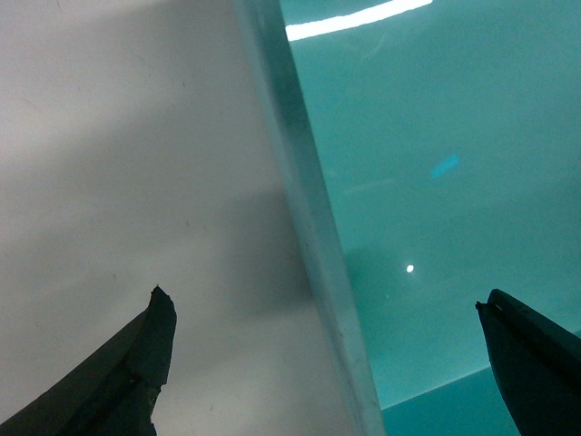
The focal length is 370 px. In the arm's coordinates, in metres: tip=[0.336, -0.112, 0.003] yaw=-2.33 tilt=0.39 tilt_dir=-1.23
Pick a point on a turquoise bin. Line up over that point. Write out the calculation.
Turquoise bin: pixel (424, 117)
Going straight down, the gripper lands at: (294, 252)
Gap right in the picture ≈ 0.055 m
Gap up in the picture ≈ 0.055 m
Picture right, in the arm's axes = (cos(yaw), sin(yaw)) = (cos(-2.33), sin(-2.33)) = (-0.688, -0.725)
Picture up, in the arm's axes = (-sin(yaw), cos(yaw)) = (0.725, -0.688)
Move = gap right · picture right + gap up · picture up = 0.055 · (-0.688, -0.725) + 0.055 · (0.725, -0.688) = (0.002, -0.078) m
Target = tip + move = (0.336, -0.112) + (0.002, -0.078) = (0.338, -0.190) m
Length of the move = √(0.002² + (-0.078)²) = 0.078 m
Lined up before the move (within 0.02 m)? 0.078 ≥ 0.02, so no
